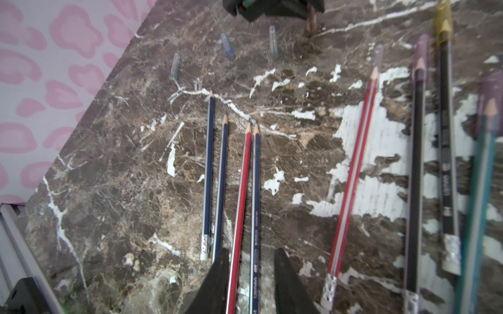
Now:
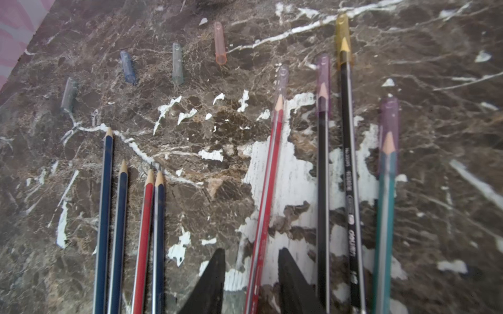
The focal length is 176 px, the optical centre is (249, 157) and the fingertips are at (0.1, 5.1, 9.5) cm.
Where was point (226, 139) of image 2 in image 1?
[318, 103]
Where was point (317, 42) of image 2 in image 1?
[414, 25]
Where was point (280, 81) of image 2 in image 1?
[374, 57]
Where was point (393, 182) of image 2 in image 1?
[494, 141]
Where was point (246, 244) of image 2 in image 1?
[337, 183]
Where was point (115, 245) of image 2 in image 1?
[220, 176]
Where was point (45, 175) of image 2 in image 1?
[156, 124]
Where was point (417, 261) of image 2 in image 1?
out of view
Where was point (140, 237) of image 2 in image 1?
[242, 171]
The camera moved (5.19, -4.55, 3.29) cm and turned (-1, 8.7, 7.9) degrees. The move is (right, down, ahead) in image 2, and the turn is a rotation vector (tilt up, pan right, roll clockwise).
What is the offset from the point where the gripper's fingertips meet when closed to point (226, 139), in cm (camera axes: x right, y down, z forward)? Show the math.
Match in image 1: (318, 103)
Lens distortion: small
Without the rotation = (318, 103) rotated by (1, -8.7, -7.9) degrees = (281, 95)
Disparity in x = 281 − 226 = 55 px
Pixels from centre = 281 − 249 = 32 px
Depth = (focal length × move right − pixels from centre × move ahead) ÷ disparity = (176 × 5.19 − 32 × 3.29) ÷ 55 = (913.44 − 105.28) ÷ 55 = 808.16 ÷ 55 = 14.7 cm
Right of the camera = (x − centre x) × depth ÷ focal length = (226 − 249) × 14.7 ÷ 176 = -1.9 cm
Down from the camera = (y − centre y) × depth ÷ focal length = (139 − 157) × 14.7 ÷ 176 = -1.5 cm
Offset = (right, down, depth) − fingertips = (-1.9, -1.5, 14.7) − (0.1, 5.1, 9.5) = (-2.0, -6.6, 5.2) cm
Between the fingers? no
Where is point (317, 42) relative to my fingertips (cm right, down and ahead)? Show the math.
Match in image 1: (414, 25)
Lens distortion: small
Without the rotation = (414, 25) rotated by (1, -8.7, -7.9) degrees = (355, 17)
Disparity in x = 355 − 317 = 38 px
Pixels from centre = 355 − 249 = 106 px
Depth = (focal length × move right − pixels from centre × move ahead) ÷ disparity = (176 × 5.19 − 106 × 3.29) ÷ 38 = (913.44 − 348.74) ÷ 38 = 564.7 ÷ 38 = 14.9 cm
Right of the camera ≈ 5.8 cm
Down from the camera ≈ -9.1 cm
Offset = (right, down, depth) − fingertips = (5.8, -9.1, 14.9) − (0.1, 5.1, 9.5) = (5.7, -14.2, 5.4) cm
Between the fingers? no
